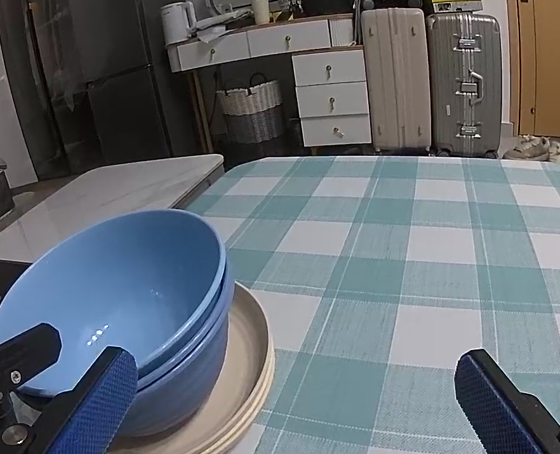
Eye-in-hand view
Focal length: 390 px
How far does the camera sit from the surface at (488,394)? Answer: Looks like 8.1 cm.
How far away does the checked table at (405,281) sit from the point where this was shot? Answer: 36.2 cm from the camera.
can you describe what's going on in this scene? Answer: a stack of blue bowls sits tilted on some cream plates at the left of a table with a teal and white checked cloth. the tips of a gripper show at the lower edges of the view. behind the table there are two upright suitcases, a white desk with drawers and a woven basket.
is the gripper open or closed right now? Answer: the gripper is open, with its two fingers wide apart.
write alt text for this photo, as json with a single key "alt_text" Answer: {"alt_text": "stacked blue bowls on cream plates on a teal and white checked tablecloth, with suitcases and a white desk in the background"}
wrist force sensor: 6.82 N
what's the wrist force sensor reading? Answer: the wrist force sensor reads 6.82 N.
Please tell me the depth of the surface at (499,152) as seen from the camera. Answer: Somewhere near 173.5 cm.
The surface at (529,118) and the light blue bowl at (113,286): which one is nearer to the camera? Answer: It looks like the light blue bowl at (113,286) is nearer.
